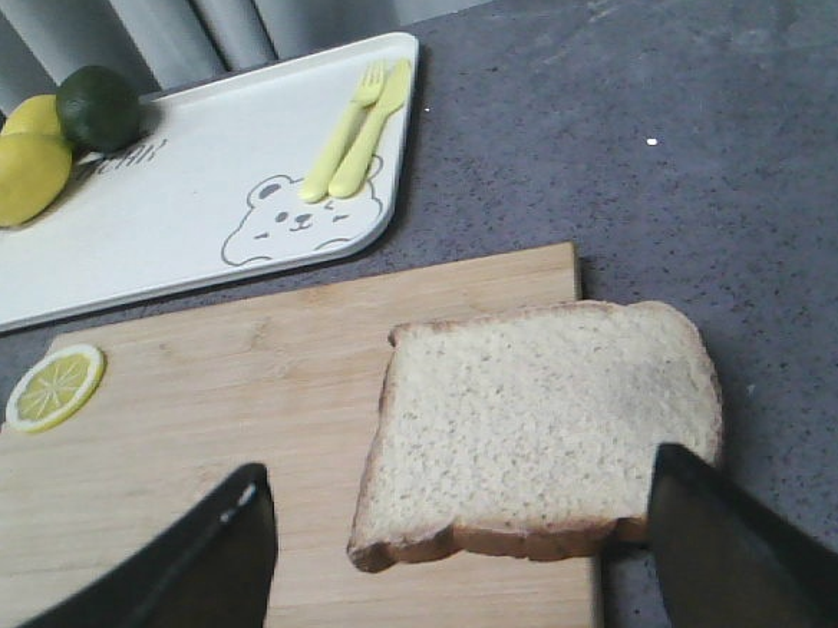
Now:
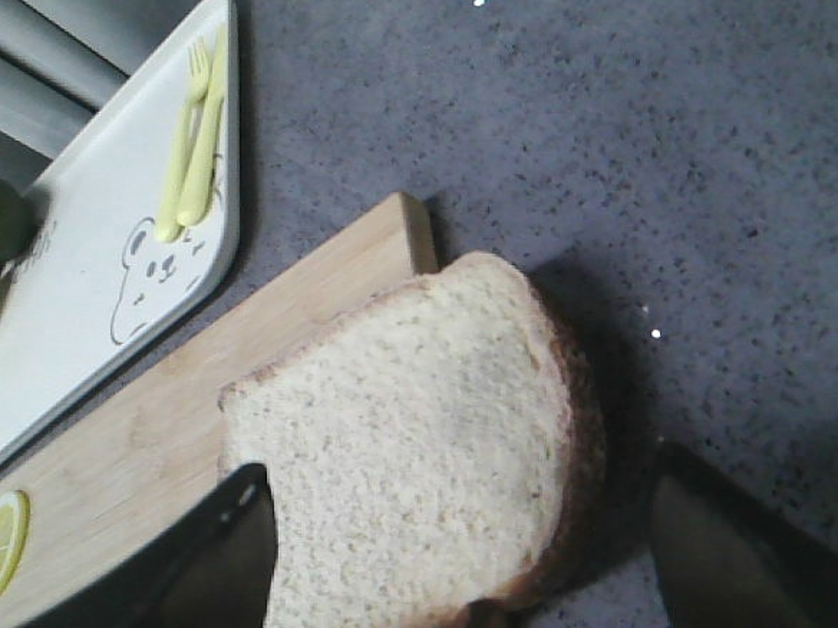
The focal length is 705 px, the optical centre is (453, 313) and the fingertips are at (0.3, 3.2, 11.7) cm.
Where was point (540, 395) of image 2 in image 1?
[697, 405]
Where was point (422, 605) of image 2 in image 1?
[576, 512]
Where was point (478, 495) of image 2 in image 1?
[636, 454]
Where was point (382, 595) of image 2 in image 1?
[540, 499]
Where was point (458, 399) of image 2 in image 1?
[627, 390]
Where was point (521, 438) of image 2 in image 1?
[678, 427]
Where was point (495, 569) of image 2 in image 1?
[644, 503]
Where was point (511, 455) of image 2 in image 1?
[667, 435]
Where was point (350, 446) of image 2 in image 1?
[523, 397]
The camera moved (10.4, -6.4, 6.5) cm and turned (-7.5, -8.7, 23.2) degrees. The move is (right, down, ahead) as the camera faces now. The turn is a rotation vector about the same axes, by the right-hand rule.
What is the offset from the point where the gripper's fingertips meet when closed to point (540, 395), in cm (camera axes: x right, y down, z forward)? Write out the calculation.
Same point in image 1: (697, 405)
Lens distortion: small
Without the rotation = (697, 405) rotated by (7.5, 8.7, -23.2) degrees = (821, 185)
Parallax in x = 821 − 540 = 281 px
Pixels from centre = 821 − 453 = 368 px
Depth = (focal length × move right − pixels from centre × move ahead) / parallax = (705 × 10.4 − 368 × 6.5) / 281 = (7332 − 2392) / 281 = 4940 / 281 = 17.6 cm
Right of the camera = (x − centre x) × depth / focal length = (540 − 453) × 17.6 / 705 = 2.2 cm
Down from the camera = (y − centre y) × depth / focal length = (395 − 313) × 17.6 / 705 = 2.0 cm
From the fingertips = (right, down, depth) − fingertips = (2.2, 2.0, 17.6) − (0.3, 3.2, 11.7) = (1.9, -1.2, 5.9) cm
Between the fingers? no
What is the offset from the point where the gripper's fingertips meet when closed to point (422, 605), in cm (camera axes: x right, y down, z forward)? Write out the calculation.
Same point in image 1: (576, 512)
Lens distortion: small
Without the rotation = (576, 512) rotated by (7.5, 8.7, -23.2) degrees = (736, 337)
Parallax in x = 736 − 422 = 314 px
Pixels from centre = 736 − 453 = 283 px
Depth = (focal length × move right − pixels from centre × move ahead) / parallax = (705 × 10.4 − 283 × 6.5) / 314 = (7332 − 1839.5) / 314 = 5492.5 / 314 = 17.5 cm
Right of the camera = (x − centre x) × depth / focal length = (422 − 453) × 17.5 / 705 = -0.8 cm
Down from the camera = (y − centre y) × depth / focal length = (605 − 313) × 17.5 / 705 = 7.2 cm
From the fingertips = (right, down, depth) − fingertips = (-0.8, 7.2, 17.5) − (0.3, 3.2, 11.7) = (-1.1, 4.0, 5.8) cm
Between the fingers? no
